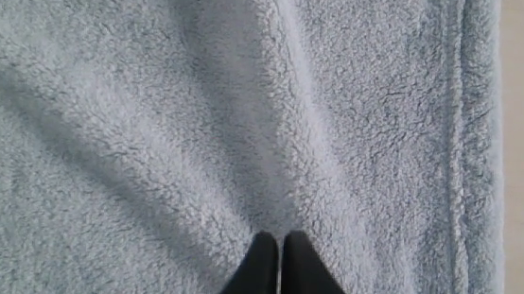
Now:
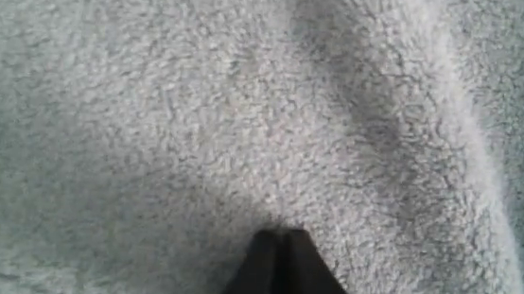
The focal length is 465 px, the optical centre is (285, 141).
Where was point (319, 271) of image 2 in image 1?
on the gripper
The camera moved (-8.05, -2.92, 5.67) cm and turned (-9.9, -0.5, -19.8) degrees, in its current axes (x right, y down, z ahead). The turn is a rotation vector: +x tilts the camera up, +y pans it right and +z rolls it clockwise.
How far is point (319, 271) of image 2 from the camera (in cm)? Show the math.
In image 1: it moves with the camera, so can't triangulate
Estimated depth ≈ 9.5 cm
